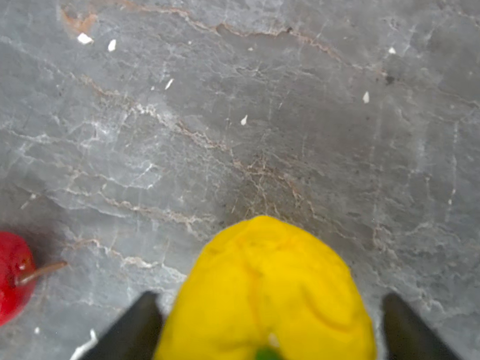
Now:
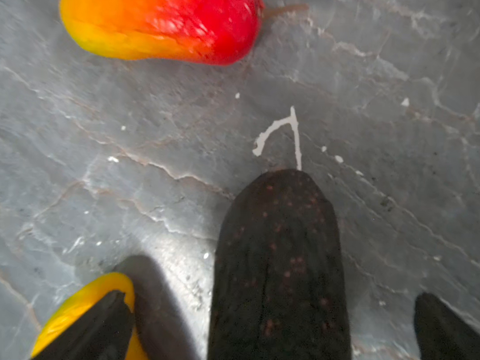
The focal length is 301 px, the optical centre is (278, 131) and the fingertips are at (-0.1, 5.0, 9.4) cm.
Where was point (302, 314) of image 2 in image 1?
out of view
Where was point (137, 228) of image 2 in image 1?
out of view
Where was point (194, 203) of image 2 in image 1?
out of view
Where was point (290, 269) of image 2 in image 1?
out of view
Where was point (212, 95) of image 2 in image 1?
[11, 335]
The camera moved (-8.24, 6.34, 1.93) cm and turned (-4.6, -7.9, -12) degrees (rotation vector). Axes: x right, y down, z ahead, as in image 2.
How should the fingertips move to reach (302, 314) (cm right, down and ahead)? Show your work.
Same point in image 1: out of view, so can't triangulate
Depth ≈ 8.4 cm
Right of the camera ≈ 0.7 cm
Down from the camera ≈ 4.8 cm
Offset = (right, down, depth) − fingertips = (0.7, 4.8, 8.4) − (-0.1, 5.0, 9.4) = (0.8, -0.2, -1.0) cm
Between the fingers? yes
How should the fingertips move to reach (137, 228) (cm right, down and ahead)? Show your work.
Same point in image 1: out of view, so can't triangulate
Depth ≈ 13.7 cm
Right of the camera ≈ -6.4 cm
Down from the camera ≈ 4.1 cm
Offset = (right, down, depth) − fingertips = (-6.4, 4.1, 13.7) − (-0.1, 5.0, 9.4) = (-6.3, -0.9, 4.3) cm
Between the fingers? no
